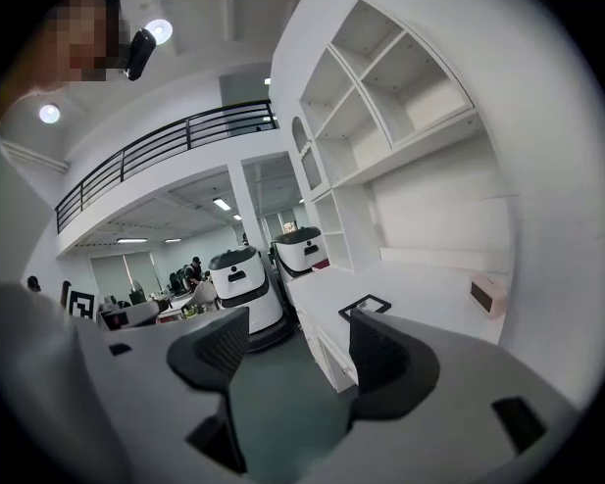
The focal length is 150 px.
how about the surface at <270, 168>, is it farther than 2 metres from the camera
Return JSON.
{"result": true}
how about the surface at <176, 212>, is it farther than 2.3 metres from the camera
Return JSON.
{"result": true}
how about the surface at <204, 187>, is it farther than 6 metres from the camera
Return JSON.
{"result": false}
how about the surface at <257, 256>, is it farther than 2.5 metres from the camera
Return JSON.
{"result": false}
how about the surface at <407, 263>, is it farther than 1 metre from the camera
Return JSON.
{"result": false}
